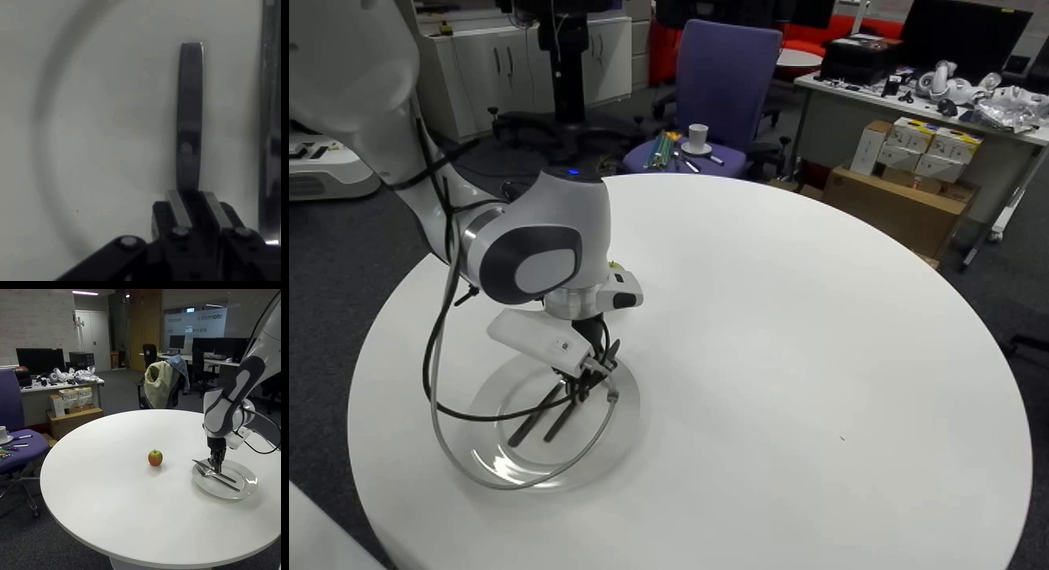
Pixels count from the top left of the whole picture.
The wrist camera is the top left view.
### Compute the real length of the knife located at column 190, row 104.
0.070 m

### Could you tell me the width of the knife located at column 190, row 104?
0.012 m

